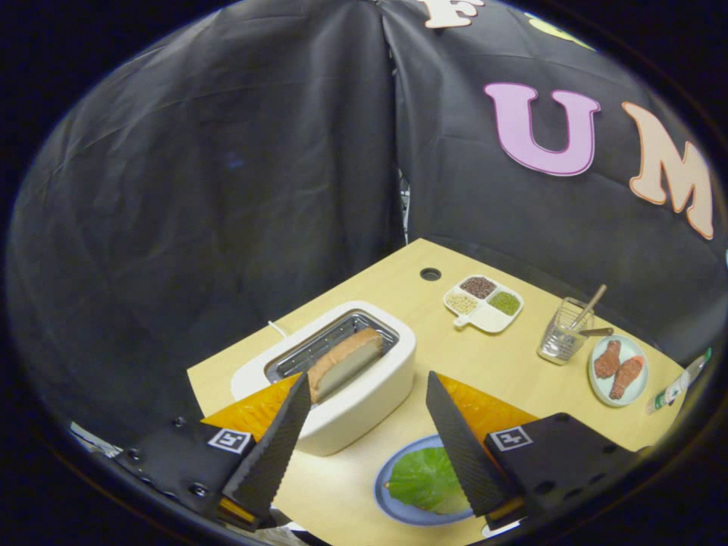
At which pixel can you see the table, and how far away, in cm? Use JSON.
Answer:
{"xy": [415, 318], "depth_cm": 50.2}

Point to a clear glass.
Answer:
(563, 334)

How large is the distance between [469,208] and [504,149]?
24.8cm

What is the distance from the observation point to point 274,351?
0.26 m

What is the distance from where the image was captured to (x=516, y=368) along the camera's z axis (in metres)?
0.36

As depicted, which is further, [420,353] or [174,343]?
[174,343]

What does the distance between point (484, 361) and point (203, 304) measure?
0.67m

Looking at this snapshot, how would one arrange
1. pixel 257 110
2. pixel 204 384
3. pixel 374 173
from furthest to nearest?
pixel 374 173
pixel 257 110
pixel 204 384

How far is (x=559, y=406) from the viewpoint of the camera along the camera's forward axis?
10.47 inches

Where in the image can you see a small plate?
[619, 370]

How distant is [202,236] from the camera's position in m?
0.50

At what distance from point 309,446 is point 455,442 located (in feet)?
0.67

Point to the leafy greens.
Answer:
(424, 478)

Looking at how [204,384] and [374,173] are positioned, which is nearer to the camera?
[204,384]

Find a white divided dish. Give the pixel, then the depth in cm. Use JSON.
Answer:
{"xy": [484, 303], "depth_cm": 49.0}

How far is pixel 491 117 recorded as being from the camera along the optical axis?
1.540ft

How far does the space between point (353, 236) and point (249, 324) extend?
0.44 m

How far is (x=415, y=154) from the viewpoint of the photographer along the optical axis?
69.6 centimetres

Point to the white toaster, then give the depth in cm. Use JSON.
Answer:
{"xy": [354, 394], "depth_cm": 20.8}

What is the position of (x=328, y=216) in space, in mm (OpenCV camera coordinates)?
(-100, -183, 681)

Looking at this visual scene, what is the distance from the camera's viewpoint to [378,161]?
707mm

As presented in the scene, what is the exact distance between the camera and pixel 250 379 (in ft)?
0.72

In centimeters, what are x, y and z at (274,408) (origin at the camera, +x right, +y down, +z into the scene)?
(-4.3, 7.2, 9.5)
